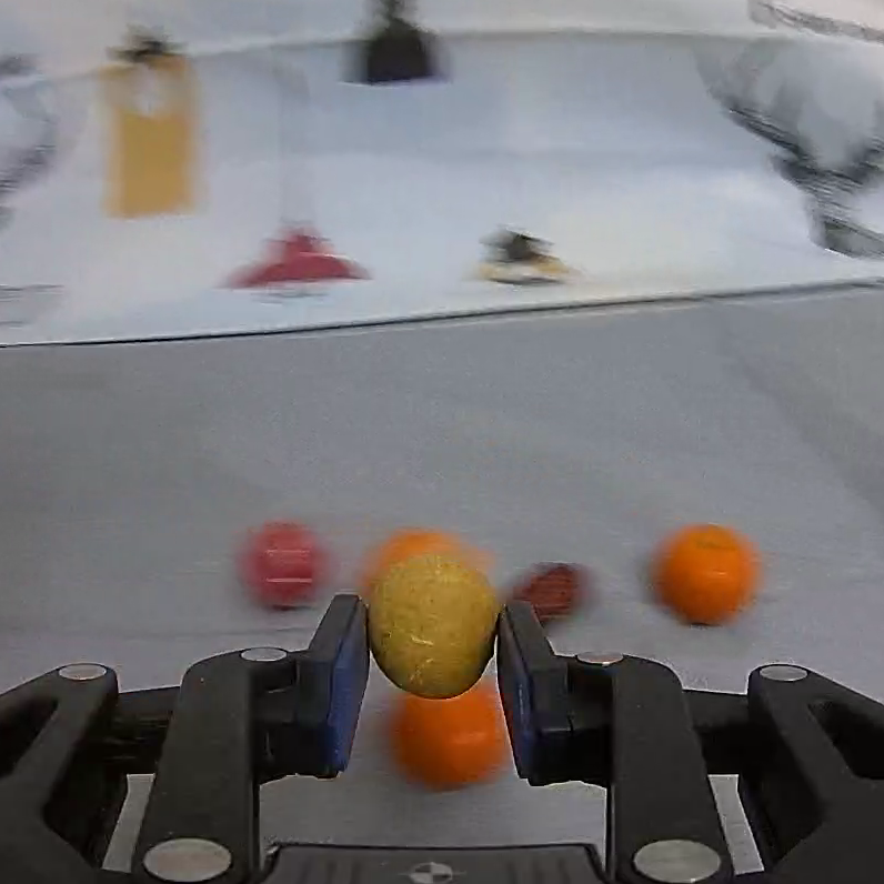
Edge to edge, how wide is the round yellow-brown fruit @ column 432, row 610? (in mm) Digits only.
20
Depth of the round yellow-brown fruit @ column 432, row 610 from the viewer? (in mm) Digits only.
132
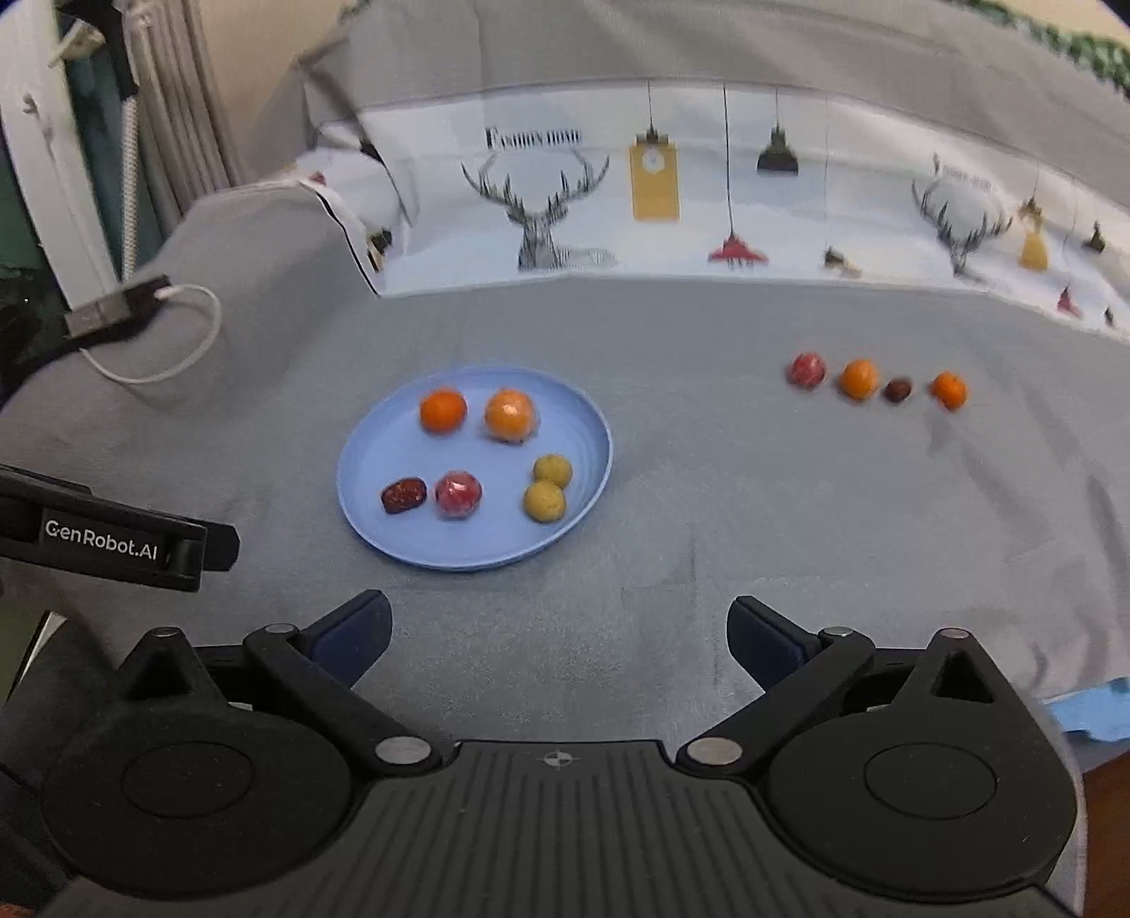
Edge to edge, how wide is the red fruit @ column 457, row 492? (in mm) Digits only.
32
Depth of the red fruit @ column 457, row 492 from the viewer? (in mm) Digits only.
345
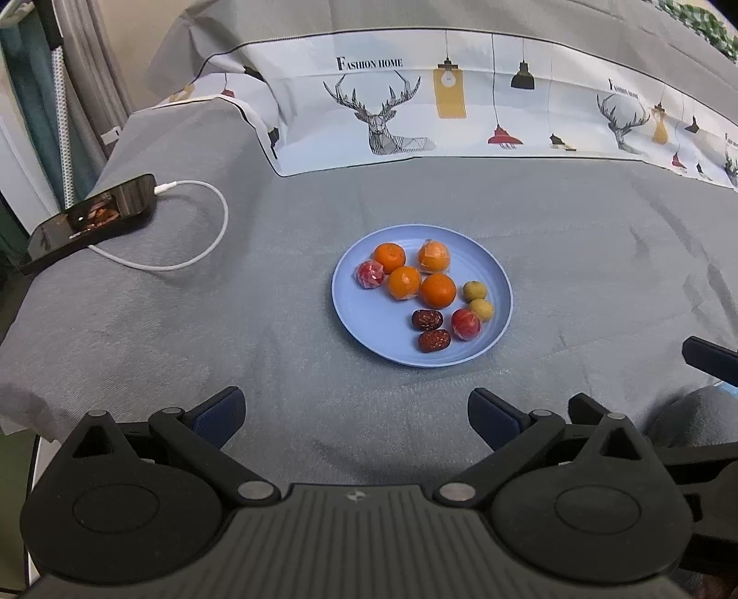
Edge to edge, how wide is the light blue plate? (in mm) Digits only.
199
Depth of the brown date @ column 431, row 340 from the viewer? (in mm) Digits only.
335
